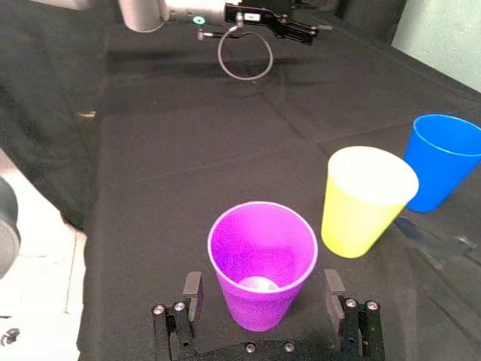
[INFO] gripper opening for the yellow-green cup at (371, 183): 2.4 inches
